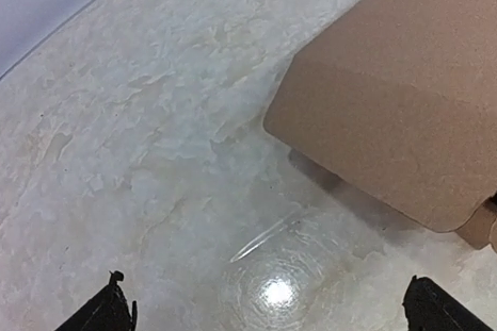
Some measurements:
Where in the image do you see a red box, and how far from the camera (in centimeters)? I don't see any red box in this image.
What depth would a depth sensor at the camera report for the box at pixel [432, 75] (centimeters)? About 17.9 cm.
